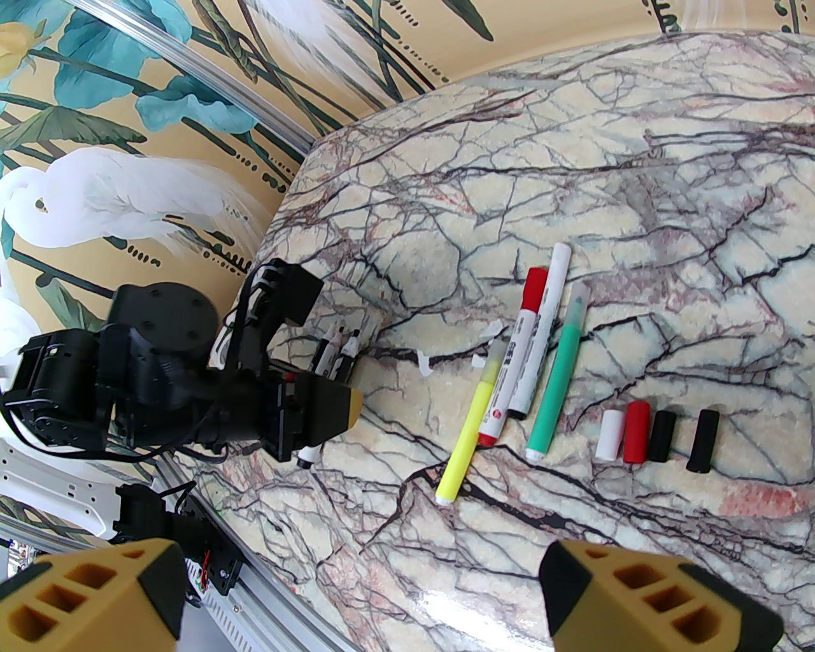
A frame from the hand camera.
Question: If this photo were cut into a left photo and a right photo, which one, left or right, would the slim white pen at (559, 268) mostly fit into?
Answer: right

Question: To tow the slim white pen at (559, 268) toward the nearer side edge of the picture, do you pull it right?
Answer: yes

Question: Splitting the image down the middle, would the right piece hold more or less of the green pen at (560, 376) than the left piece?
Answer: more

